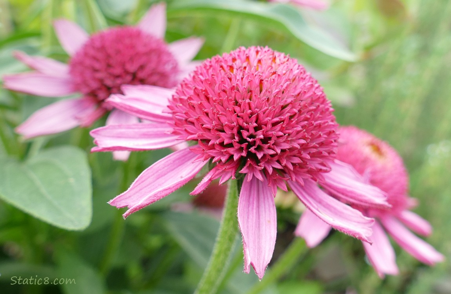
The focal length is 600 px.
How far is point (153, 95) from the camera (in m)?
0.184
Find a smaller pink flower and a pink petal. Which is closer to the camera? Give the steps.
Smaller pink flower: at (388, 220), depth ≈ 22.0 cm
Pink petal: at (257, 224), depth ≈ 15.8 cm
Comparison: 15.8 < 22.0
Answer: pink petal
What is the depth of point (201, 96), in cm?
16.6
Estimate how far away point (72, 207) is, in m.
0.172
